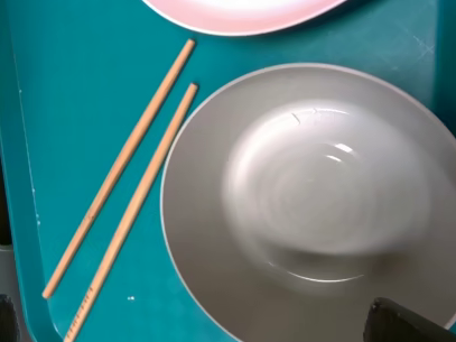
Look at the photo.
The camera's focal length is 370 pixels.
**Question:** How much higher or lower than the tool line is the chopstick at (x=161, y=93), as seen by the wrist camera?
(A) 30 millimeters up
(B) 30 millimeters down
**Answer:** A

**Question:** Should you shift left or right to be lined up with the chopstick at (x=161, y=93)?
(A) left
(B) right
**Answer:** A

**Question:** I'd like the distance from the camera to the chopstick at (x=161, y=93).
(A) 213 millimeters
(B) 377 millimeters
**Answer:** A

